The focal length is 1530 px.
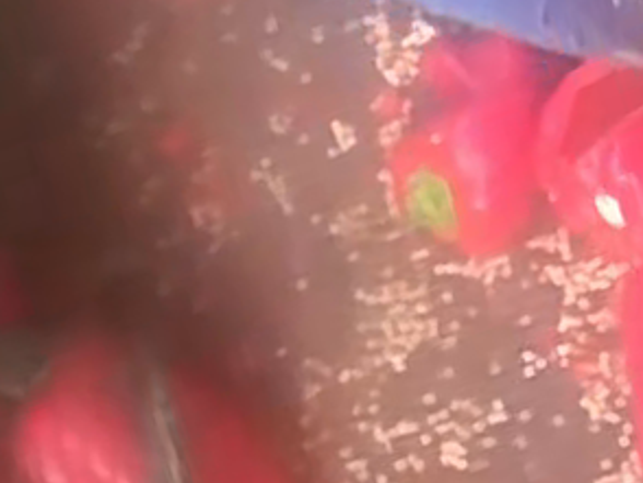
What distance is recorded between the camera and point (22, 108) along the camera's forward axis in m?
0.68

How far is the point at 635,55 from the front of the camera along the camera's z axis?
0.62m

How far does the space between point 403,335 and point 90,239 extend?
14.3 cm

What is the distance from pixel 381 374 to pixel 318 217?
0.248ft

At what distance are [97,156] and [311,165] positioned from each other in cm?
9.5

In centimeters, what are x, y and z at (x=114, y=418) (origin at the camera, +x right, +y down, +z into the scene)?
(-8.0, 6.8, 60.3)

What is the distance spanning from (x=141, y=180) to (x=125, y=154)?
1.4 centimetres

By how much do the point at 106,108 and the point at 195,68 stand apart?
0.143ft

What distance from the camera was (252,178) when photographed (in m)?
0.69

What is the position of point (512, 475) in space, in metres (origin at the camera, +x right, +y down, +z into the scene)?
(0.081, 0.099, 0.650)

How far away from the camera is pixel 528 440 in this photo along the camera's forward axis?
2.139 ft

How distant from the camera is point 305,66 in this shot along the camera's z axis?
27.40 inches

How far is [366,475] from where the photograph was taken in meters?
0.65

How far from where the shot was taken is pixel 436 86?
2.228 ft

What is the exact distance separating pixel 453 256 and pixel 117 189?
152 mm

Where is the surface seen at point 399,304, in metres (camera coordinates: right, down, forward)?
(0.034, 0.028, 0.670)

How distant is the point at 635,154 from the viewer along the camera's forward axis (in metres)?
0.61

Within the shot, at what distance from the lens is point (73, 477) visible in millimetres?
598
